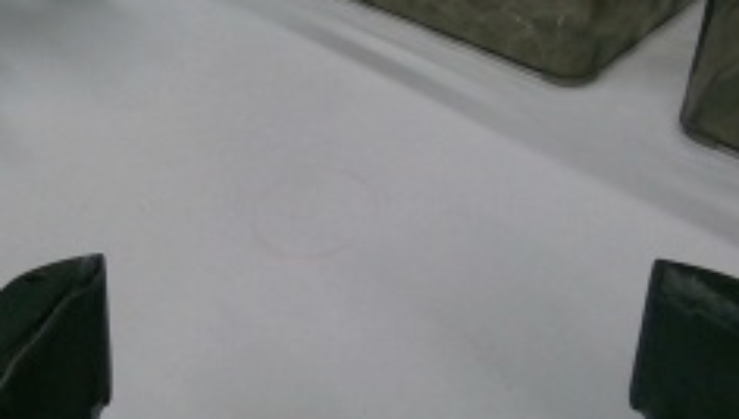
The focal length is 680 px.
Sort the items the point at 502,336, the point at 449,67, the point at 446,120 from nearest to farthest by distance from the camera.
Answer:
the point at 502,336 < the point at 446,120 < the point at 449,67

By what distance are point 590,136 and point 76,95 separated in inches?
8.09

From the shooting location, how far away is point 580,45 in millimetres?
229

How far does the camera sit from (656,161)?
20.8 centimetres

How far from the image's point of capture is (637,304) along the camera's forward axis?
6.80 inches

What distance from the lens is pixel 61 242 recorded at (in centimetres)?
21.7

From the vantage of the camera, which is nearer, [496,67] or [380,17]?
[496,67]

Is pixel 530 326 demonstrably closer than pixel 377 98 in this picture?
Yes

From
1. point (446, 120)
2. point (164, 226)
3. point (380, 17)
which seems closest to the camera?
point (164, 226)

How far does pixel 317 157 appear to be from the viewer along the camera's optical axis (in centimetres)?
23.0

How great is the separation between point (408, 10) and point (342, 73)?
0.039 meters

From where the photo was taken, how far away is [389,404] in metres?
0.161

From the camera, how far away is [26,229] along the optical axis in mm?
224

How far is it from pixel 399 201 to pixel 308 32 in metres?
0.114

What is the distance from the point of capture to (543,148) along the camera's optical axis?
219 millimetres

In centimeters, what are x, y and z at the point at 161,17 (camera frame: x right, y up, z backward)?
(-10.1, 9.3, -32.4)

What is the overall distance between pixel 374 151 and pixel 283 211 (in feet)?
0.124

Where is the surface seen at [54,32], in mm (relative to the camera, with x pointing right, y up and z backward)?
(-157, 88, -329)

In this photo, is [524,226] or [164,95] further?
[164,95]

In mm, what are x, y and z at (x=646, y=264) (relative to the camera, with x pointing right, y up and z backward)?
(71, -14, -182)

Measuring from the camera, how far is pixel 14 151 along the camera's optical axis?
25.9cm

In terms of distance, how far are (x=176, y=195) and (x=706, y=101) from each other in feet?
0.538
